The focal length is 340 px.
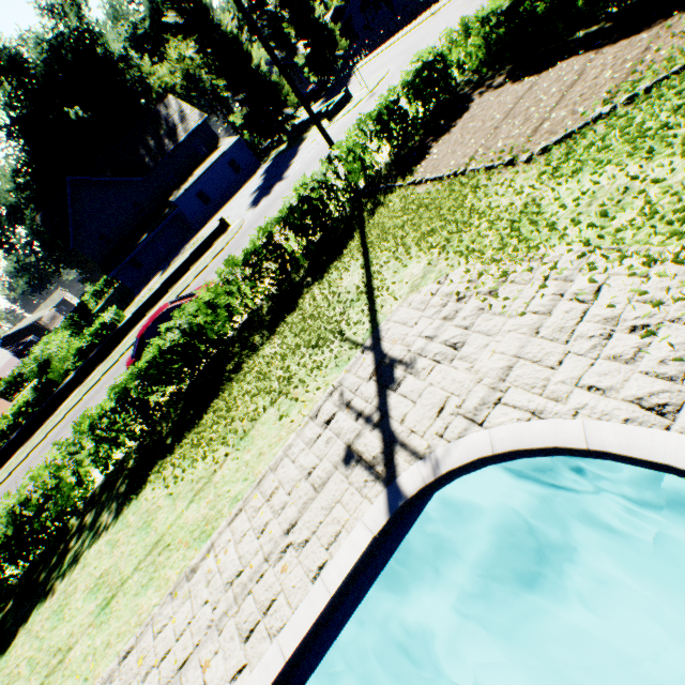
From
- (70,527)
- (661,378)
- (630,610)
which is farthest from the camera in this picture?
(70,527)

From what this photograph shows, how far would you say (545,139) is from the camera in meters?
7.40

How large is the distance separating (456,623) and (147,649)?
496cm

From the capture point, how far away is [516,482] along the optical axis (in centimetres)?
459

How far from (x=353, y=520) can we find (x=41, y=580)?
9.89 meters

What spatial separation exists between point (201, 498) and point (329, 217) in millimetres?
8634

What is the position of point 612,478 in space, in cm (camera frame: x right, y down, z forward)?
(309, 156, 392)

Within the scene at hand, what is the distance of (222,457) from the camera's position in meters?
7.38

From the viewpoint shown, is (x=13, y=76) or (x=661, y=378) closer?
(x=661, y=378)

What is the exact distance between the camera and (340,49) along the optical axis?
4512 cm

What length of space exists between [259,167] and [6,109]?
36084mm

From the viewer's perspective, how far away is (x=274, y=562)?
4.91 m

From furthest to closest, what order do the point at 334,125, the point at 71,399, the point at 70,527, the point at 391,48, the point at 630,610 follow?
the point at 391,48, the point at 334,125, the point at 71,399, the point at 70,527, the point at 630,610

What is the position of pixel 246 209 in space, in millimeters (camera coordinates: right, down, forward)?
(-7298, -10152, 26094)

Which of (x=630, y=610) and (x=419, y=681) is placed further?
(x=419, y=681)

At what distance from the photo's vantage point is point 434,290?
652 cm

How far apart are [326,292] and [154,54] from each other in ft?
260

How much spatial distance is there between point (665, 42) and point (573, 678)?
1137 centimetres

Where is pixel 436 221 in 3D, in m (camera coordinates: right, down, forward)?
(2.18, -2.83, 7.97)

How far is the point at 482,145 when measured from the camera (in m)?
9.05

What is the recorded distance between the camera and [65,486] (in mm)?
8945

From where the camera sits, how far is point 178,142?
127 ft

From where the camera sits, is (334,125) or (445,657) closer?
(445,657)
